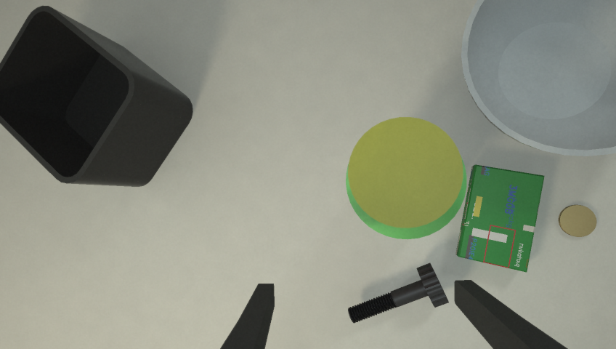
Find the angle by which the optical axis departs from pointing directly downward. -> 16°
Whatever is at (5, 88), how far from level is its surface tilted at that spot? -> 90°
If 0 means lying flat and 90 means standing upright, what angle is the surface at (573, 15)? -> 38°
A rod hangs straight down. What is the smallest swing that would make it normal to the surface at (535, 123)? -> 40°
